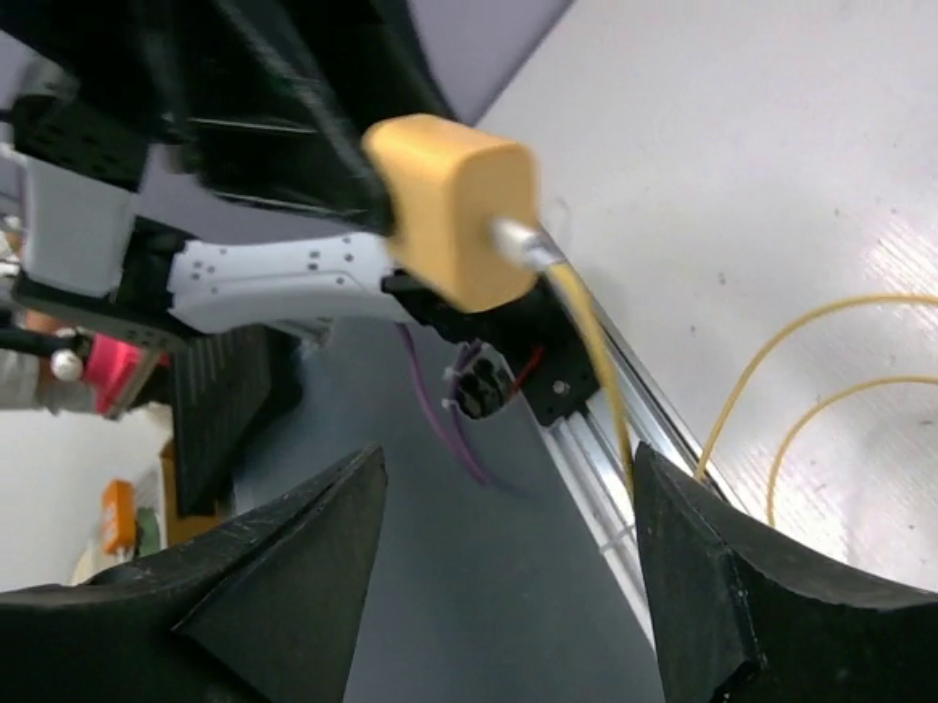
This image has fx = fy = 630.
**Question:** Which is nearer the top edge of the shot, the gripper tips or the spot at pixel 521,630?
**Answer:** The gripper tips are nearer the top of the shot than the spot at pixel 521,630.

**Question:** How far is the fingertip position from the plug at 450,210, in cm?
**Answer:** It measures 6.2 cm.

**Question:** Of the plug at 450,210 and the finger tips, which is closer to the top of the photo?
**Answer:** The plug at 450,210 is closer to the top edge than the finger tips.

